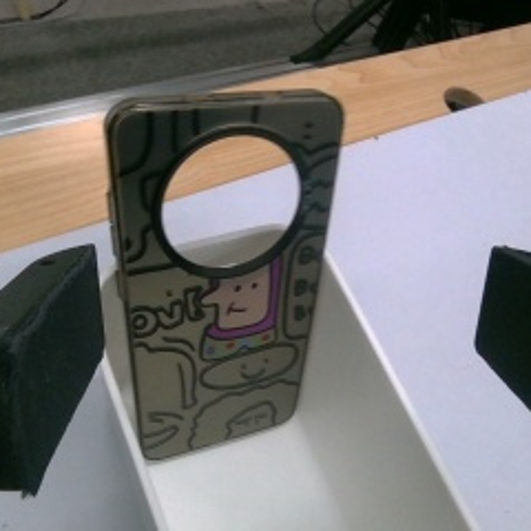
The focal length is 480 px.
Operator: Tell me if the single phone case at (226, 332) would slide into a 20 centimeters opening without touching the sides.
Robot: Yes.
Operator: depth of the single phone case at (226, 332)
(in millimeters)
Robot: Approximately 194 millimeters.
